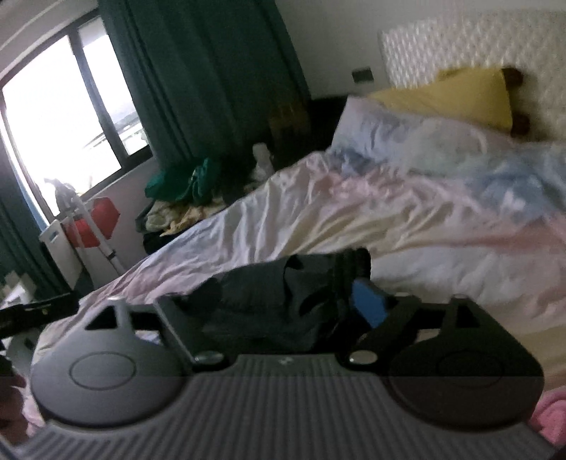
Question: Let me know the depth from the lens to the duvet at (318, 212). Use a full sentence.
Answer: In camera coordinates, the duvet at (318, 212) has a depth of 70.2 centimeters.

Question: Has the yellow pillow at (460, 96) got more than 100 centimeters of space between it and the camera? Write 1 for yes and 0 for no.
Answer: 0

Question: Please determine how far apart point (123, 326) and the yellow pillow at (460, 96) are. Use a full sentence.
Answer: As the crow flies, point (123, 326) to the yellow pillow at (460, 96) is 97.2 centimeters.

